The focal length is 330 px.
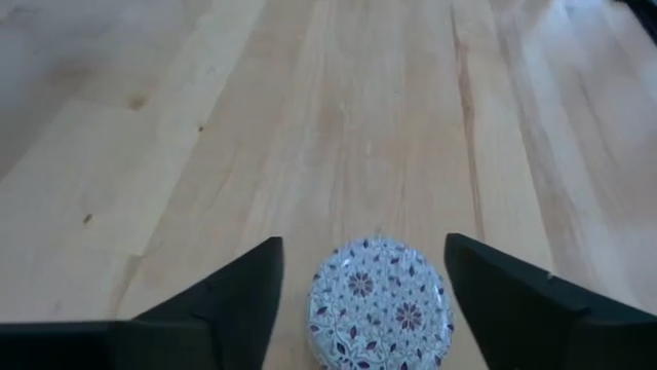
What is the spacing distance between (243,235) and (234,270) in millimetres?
113

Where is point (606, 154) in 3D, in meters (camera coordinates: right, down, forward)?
(0.220, -0.027, 0.263)

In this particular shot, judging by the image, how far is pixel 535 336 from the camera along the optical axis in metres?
0.066

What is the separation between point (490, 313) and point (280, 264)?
5.8cm

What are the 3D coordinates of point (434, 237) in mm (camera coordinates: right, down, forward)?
(63, 30, 203)

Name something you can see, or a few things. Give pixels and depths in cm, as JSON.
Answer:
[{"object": "patterned tin", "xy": [379, 304], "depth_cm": 13.6}]

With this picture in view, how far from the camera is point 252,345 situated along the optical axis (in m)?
0.077

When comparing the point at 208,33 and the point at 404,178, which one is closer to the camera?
the point at 404,178

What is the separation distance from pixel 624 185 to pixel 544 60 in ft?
0.484

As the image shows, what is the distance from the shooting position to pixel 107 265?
17.0 cm

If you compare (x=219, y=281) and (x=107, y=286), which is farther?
(x=107, y=286)

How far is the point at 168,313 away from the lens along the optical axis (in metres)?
0.060

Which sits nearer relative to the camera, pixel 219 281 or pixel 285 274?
pixel 219 281

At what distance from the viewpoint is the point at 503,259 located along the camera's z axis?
84mm

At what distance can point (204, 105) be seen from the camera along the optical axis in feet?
0.778

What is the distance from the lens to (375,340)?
0.128 metres

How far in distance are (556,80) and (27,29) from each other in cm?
45.4

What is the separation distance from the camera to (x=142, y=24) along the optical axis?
27.9cm
